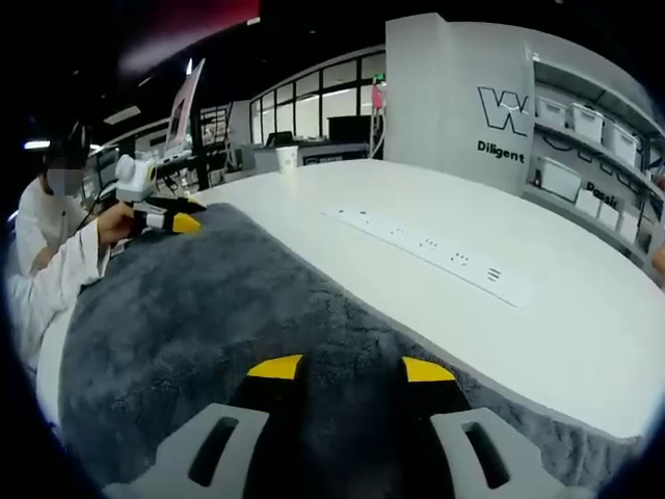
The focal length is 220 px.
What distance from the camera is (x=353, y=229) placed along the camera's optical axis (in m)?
0.28

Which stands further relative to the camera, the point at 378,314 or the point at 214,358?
the point at 378,314

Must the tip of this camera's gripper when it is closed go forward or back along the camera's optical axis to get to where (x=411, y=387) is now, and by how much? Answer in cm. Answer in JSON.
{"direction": "back", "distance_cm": 5.0}

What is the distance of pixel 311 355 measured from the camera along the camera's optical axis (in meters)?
0.12

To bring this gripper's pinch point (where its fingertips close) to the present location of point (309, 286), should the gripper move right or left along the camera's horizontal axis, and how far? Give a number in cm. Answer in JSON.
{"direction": "left", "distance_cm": 4.0}

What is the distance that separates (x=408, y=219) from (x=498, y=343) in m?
0.22

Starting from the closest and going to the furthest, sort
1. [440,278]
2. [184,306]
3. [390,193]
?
[184,306]
[440,278]
[390,193]

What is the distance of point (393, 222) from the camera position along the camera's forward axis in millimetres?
299

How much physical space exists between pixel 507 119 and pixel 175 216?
2.58 metres

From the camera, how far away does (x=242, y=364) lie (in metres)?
0.11

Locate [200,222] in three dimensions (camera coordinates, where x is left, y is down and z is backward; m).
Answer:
(0.237, -0.059, -0.302)

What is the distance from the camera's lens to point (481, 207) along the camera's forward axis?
39.0cm

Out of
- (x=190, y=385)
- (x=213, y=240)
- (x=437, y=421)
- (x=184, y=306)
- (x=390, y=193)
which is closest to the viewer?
(x=437, y=421)

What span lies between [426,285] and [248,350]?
15.1 centimetres

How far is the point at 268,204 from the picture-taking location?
378 millimetres

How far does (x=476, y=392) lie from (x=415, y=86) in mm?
2824

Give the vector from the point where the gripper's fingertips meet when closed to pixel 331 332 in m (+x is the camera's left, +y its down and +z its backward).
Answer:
(0.019, -0.008, -0.010)

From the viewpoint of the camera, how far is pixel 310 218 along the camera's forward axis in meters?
0.31

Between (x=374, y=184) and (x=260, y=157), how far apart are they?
2.52 metres

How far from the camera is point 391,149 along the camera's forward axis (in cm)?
242.1

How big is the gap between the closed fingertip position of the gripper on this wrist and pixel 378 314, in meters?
0.03

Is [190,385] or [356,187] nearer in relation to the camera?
[190,385]

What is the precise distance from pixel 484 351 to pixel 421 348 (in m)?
0.05

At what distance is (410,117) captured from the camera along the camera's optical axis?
2105 mm

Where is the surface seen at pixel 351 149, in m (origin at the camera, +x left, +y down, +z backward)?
(-0.087, -1.274, -2.325)

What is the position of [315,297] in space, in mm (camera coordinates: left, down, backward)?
(22, 30, -165)

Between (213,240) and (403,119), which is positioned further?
(403,119)
